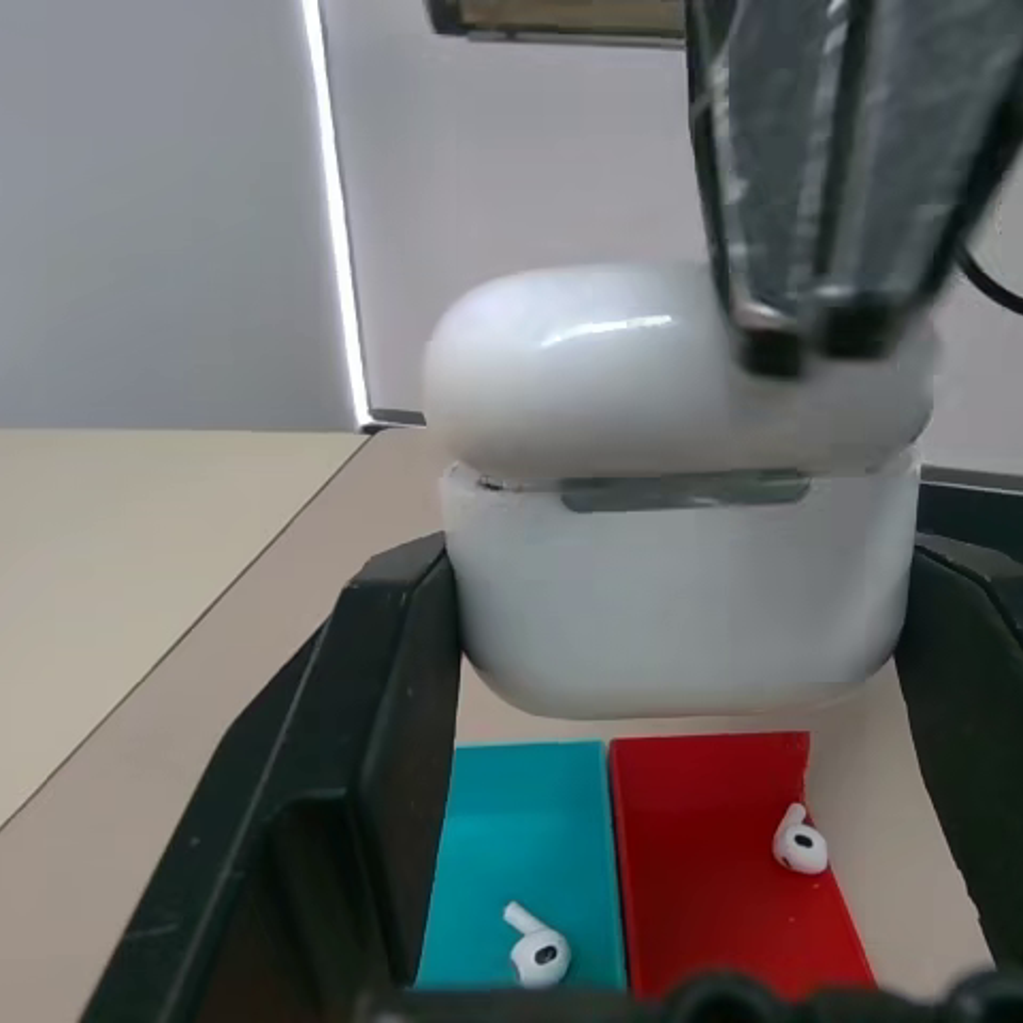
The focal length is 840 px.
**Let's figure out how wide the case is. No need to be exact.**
roughly 2 in

